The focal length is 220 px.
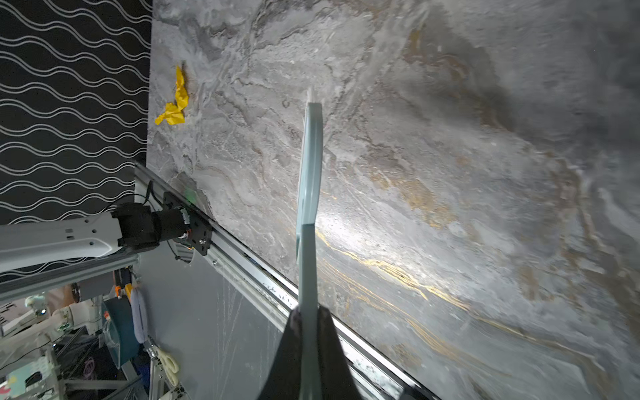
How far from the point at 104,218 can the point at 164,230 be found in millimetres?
106

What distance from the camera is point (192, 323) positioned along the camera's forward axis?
0.561 metres

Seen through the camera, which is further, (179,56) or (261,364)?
(179,56)

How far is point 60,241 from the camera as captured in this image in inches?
12.56

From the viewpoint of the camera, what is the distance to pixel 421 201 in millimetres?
245

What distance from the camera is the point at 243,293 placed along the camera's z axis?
0.432m

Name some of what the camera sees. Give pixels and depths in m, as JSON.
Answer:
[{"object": "brush", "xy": [310, 165], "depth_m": 0.105}]

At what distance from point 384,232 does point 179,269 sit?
53.8 centimetres

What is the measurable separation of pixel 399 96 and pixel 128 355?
3.405ft

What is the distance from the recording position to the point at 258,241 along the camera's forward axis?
0.402m

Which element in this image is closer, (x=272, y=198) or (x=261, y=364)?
(x=272, y=198)

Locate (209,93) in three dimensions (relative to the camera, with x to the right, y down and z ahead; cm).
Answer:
(-19.4, -18.7, 44.0)

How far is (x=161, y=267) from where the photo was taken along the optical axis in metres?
0.633

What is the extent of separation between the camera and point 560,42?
0.582 feet

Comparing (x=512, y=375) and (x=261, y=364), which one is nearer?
(x=512, y=375)

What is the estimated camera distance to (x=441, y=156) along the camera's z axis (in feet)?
0.757

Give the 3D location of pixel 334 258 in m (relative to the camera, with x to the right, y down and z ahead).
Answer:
(0.037, 0.084, 0.315)

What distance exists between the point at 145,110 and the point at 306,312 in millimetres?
785
